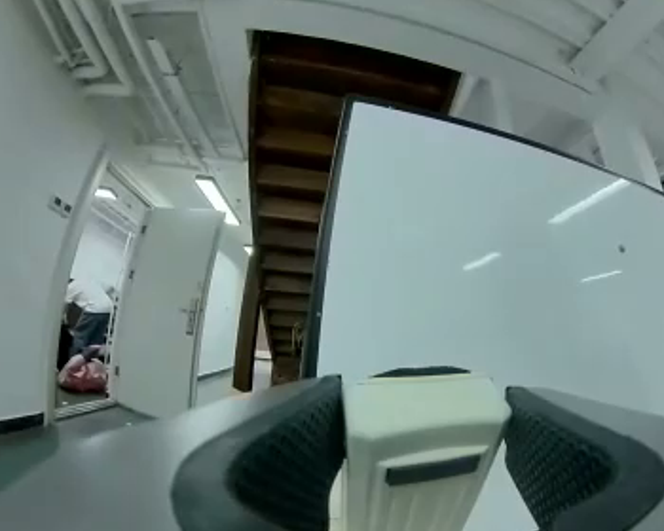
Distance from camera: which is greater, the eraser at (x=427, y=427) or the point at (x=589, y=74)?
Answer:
It would be the point at (x=589, y=74).
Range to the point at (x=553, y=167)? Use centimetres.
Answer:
I'd estimate 54.0 centimetres.
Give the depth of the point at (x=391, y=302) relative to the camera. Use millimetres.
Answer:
Maybe 460 millimetres.
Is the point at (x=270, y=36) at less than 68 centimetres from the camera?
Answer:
No
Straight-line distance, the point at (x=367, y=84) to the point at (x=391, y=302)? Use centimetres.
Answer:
About 162.5 centimetres apart.
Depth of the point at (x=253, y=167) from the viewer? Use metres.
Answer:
Roughly 2.002 metres.
